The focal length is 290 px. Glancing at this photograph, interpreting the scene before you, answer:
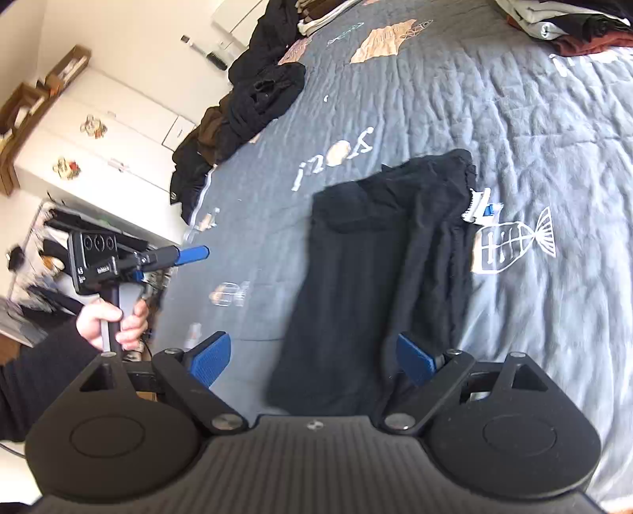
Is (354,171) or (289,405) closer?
(289,405)

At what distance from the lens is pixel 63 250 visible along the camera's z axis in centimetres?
160.0

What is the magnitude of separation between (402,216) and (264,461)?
35.5 centimetres

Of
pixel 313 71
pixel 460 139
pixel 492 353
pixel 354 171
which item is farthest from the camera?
pixel 313 71

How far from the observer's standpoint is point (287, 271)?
534mm

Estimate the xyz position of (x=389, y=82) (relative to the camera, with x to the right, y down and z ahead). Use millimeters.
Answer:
(165, -397, 535)

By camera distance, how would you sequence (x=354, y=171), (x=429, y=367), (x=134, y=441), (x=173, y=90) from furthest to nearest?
(x=173, y=90) > (x=354, y=171) > (x=429, y=367) > (x=134, y=441)

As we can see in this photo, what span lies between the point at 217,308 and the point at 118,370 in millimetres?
642

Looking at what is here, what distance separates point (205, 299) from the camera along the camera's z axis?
751 mm

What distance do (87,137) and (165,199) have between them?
947 millimetres

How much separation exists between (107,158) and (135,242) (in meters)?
0.78

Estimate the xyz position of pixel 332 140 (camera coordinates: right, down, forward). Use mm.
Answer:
(41, -271, 600)

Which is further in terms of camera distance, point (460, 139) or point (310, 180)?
point (310, 180)

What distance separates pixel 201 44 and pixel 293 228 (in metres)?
2.10

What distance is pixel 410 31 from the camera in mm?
554

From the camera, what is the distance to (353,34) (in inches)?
30.86

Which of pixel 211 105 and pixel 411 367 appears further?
pixel 211 105

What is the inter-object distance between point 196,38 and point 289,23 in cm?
107.4

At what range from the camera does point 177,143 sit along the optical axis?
235.9 centimetres

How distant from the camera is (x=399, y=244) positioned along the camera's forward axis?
35.2 centimetres

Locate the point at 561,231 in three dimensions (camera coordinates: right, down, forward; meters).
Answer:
(0.257, -0.035, 0.223)

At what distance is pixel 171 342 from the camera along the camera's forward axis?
83.3 centimetres

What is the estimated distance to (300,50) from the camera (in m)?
1.11
